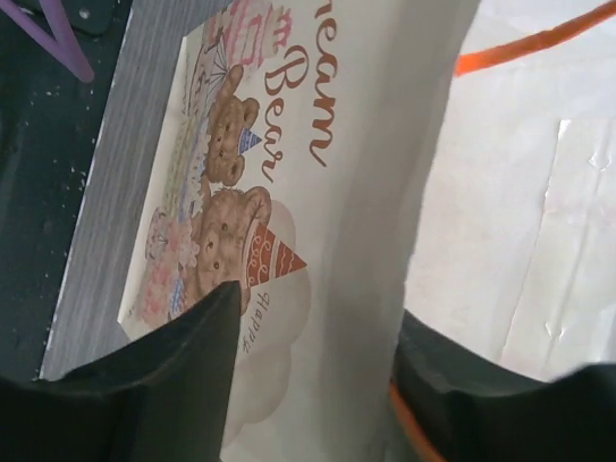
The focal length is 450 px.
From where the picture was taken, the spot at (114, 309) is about 0.32 m away.
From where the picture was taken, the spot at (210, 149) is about 0.24 m away.
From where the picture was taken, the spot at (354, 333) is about 0.12 m away.
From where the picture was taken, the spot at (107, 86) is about 0.29 m away.
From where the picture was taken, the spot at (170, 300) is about 0.25 m away.
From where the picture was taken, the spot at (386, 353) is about 0.10 m away.
